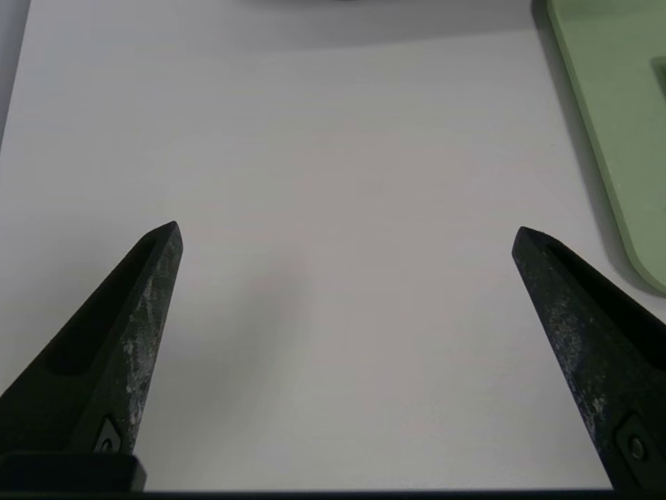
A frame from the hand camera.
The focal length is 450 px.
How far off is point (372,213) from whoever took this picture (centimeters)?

30.0 cm

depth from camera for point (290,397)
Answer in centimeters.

26.0 cm

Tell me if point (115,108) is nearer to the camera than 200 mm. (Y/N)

N

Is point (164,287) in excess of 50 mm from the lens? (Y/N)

Y

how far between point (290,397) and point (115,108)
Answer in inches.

9.9 in

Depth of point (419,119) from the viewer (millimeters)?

326 mm

